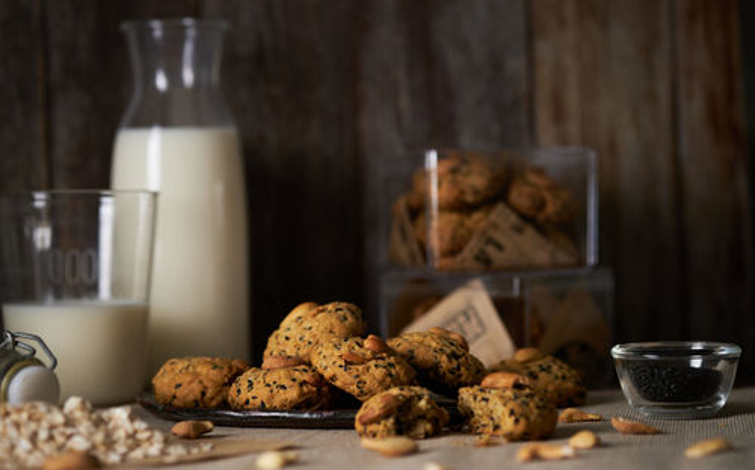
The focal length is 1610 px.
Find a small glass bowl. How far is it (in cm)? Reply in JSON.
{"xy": [677, 377], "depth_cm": 92.8}
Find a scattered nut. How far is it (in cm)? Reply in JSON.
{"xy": [390, 445], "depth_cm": 83.8}
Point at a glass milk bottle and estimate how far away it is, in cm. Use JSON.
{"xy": [187, 188], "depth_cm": 114.4}
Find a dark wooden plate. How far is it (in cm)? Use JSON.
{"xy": [263, 414], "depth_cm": 91.6}
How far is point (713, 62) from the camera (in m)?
1.306
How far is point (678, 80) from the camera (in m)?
1.311
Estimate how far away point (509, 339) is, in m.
1.104
